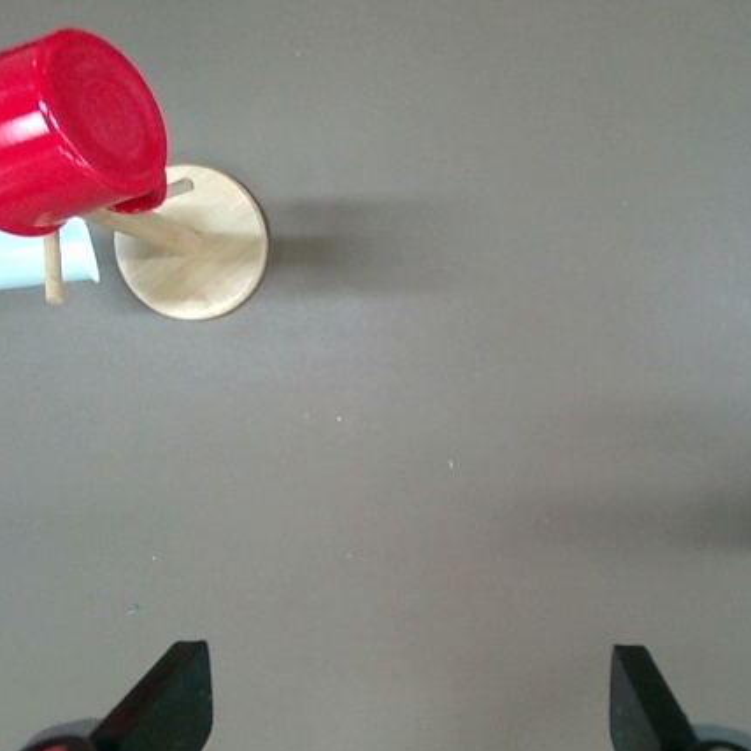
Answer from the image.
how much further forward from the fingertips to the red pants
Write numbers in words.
Not in view
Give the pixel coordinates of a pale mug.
[13, 255]
